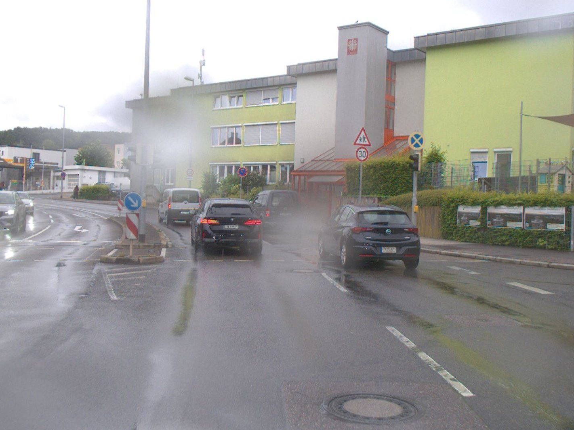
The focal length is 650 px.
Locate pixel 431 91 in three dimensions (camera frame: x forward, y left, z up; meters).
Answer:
(40.47, -8.97, 7.30)

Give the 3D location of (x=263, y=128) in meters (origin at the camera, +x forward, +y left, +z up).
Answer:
(55.56, 1.98, 7.02)

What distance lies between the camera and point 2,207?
2579 cm

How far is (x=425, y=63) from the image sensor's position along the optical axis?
43.7m

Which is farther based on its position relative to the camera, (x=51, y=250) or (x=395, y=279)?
(x=51, y=250)

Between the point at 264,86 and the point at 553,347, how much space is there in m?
49.6

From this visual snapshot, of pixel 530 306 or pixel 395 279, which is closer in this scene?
pixel 530 306

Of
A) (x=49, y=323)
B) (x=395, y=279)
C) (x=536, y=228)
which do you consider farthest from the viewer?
(x=536, y=228)

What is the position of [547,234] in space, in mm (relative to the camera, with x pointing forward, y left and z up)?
(20517, -8123, -566)

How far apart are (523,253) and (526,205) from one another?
3.66 meters

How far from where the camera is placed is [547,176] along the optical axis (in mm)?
26623

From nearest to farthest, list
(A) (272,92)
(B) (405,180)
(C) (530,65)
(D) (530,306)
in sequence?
(D) (530,306) → (B) (405,180) → (C) (530,65) → (A) (272,92)

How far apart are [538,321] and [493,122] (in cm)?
3110

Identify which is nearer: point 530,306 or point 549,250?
point 530,306

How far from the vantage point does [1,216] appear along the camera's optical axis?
25521mm

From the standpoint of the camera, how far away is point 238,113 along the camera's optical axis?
188ft

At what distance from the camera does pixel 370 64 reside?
41.6 meters

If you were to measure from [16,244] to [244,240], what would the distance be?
7798 mm

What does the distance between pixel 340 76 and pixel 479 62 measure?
883 cm

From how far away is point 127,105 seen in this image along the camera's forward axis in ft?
229

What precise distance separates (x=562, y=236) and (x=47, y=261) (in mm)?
14910

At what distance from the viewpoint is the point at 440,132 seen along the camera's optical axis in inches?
1577

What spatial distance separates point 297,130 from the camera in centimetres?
5002
